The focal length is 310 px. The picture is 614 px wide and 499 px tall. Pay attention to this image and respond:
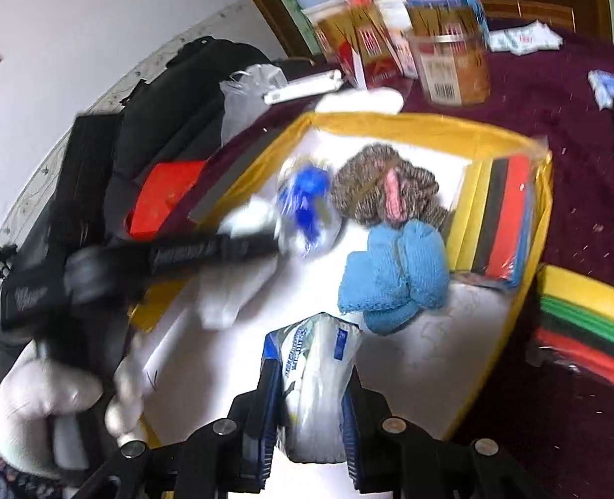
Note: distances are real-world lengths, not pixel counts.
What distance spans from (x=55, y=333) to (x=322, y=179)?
0.185 m

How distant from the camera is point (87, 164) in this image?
0.385 ft

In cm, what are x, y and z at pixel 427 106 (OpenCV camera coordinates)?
(12.8, -15.8, 28.6)

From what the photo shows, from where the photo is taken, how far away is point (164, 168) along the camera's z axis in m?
0.874

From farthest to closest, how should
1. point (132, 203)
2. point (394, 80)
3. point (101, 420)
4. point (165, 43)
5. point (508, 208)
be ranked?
1. point (165, 43)
2. point (132, 203)
3. point (394, 80)
4. point (508, 208)
5. point (101, 420)

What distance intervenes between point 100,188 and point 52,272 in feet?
0.153

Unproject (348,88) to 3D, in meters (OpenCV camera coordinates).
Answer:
(0.054, -0.218, 0.368)

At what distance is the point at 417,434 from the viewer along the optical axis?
0.212 feet

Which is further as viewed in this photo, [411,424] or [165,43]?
[165,43]

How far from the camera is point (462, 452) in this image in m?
0.059

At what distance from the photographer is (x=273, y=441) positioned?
0.250 feet

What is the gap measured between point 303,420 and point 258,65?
1255 millimetres

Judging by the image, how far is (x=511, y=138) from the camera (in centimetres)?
16.0

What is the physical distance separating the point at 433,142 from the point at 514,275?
0.129 meters

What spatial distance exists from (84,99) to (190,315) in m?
1.324

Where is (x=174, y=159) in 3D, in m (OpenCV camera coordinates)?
(-0.504, -0.356, 1.061)

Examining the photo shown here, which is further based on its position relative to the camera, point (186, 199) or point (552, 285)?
point (186, 199)

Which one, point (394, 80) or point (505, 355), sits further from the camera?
point (394, 80)

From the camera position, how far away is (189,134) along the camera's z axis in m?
1.086

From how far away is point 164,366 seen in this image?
0.225m

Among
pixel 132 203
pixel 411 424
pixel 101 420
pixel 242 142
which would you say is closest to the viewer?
pixel 411 424

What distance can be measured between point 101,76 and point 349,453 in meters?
1.532

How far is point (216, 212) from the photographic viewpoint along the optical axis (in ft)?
0.839
